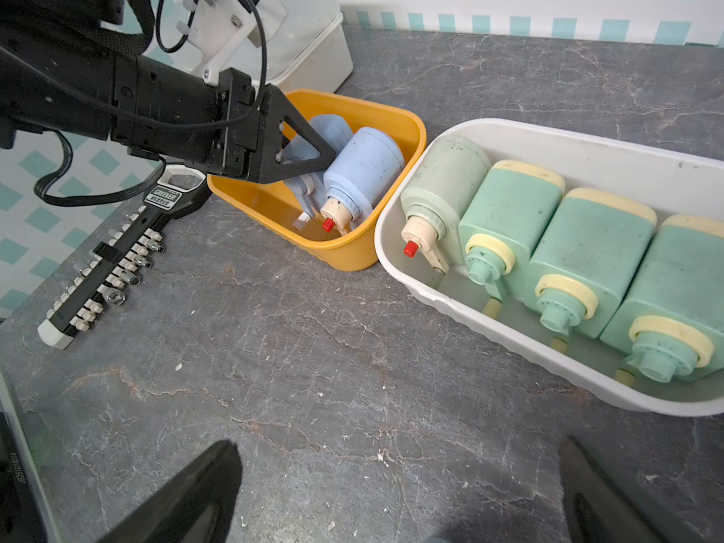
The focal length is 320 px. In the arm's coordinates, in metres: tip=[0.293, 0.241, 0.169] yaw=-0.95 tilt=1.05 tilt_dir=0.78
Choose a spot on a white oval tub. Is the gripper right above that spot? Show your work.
White oval tub: at (616, 164)
Going straight down, the gripper lands at: (458, 487)
Offset right in the picture ~ 0.146 m
Offset up in the picture ~ 0.198 m
Picture right, in the arm's axes = (cos(yaw), sin(yaw)) = (cos(-0.95), sin(-0.95)) = (0.582, -0.813)
Picture up, in the arm's axes = (-sin(yaw), cos(yaw)) = (0.813, 0.582)
Move = offset right * picture right + offset up * picture up = 0.146 * (0.582, -0.813) + 0.198 * (0.813, 0.582) = (0.246, -0.003) m
Target = tip + move = (0.293, 0.241) + (0.246, -0.003) = (0.539, 0.238) m
Length of the move = sqrt(0.246**2 + (-0.003)**2) = 0.246 m
Lined up (within 0.02 m)? 0.246 >= 0.02, so no
